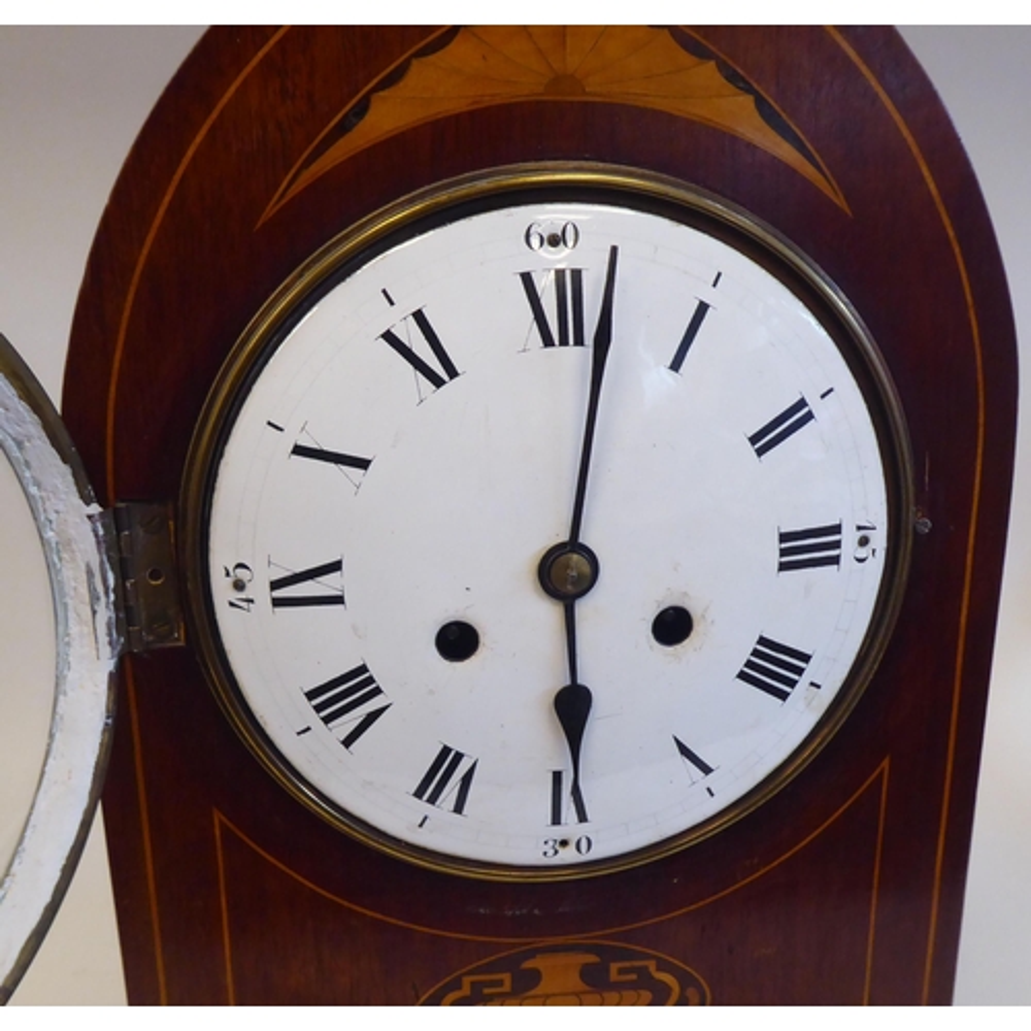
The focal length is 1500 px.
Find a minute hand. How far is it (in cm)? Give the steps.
Position in the image: (594, 392)
Opposite edges: (572, 547), (613, 246)
Span in the image = √((613 − 572)² + (547 − 246)²) = 304 px
Actual span ≈ 5.1 cm
Depth = focal length × actual span / span in the image = 1500 × 5.1 / 304 = 25.2 cm
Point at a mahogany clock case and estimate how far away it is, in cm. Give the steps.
Position in the image: (411, 135)
Opposite edges: (535, 36), (584, 984)
Span in the image = √((584 − 535)² + (984 − 36)²) = 949 px
Actual span ≈ 17.2 cm
Depth = focal length × actual span / span in the image = 1500 × 17.2 / 949 = 27.2 cm
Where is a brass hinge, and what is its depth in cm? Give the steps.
Position in the image: (147, 576)
Opposite edges: (141, 504), (153, 648)
Span in the image = √((153 − 141)² + (648 − 504)²) = 144 px
Actual span ≈ 2.5 cm
Depth = focal length × actual span / span in the image = 1500 × 2.5 / 144 = 26.0 cm
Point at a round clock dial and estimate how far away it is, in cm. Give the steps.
Position in the image: (547, 524)
Opposite edges: (231, 716), (856, 326)
Span in the image = √((856 − 231)² + (716 − 326)²) = 737 px
Actual span ≈ 12.7 cm
Depth = focal length × actual span / span in the image = 1500 × 12.7 / 737 = 25.8 cm
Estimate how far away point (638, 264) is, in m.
0.252
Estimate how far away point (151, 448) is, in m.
0.257
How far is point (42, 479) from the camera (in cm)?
24.4
